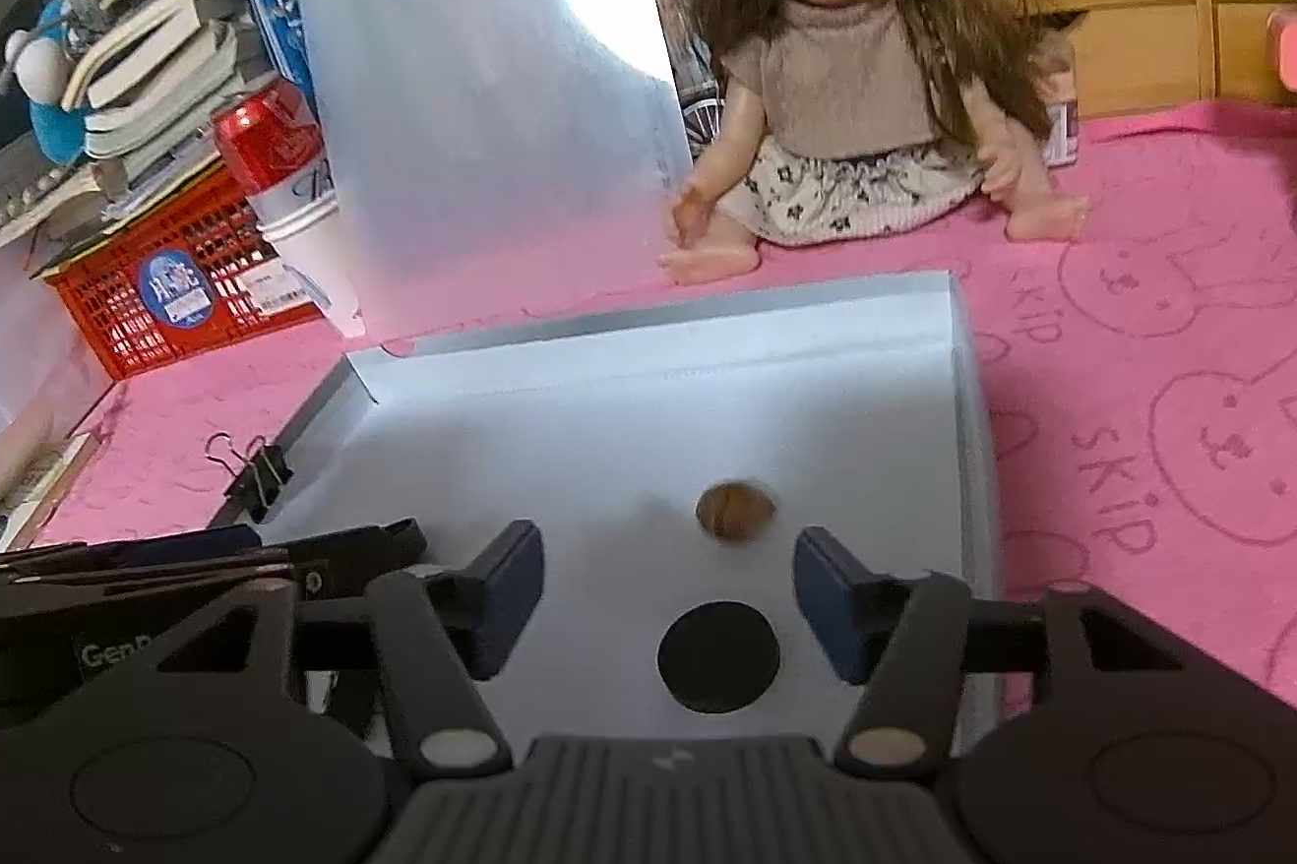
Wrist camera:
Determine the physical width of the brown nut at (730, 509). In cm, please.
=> 2.1
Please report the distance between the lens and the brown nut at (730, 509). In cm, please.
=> 22.6
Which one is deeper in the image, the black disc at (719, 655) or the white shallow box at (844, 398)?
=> white shallow box
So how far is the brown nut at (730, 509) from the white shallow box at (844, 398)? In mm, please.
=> 65
